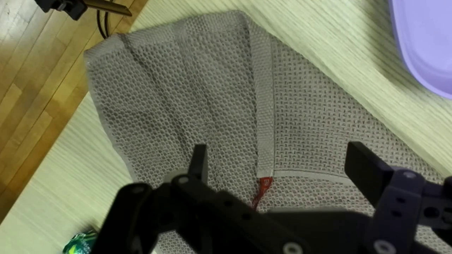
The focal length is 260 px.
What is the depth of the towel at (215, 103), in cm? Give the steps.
Real size ≈ 32.0 cm
Endpoints: (87, 75), (407, 146)
Size in pixels = √((407 - 87)² + (146 - 75)²) = 328 px
Distance = focal length × real size / size in pixels = 260 × 32.0 / 328 = 25.4 cm
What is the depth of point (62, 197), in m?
0.326
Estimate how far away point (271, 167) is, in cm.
26.1
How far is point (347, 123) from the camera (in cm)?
22.9
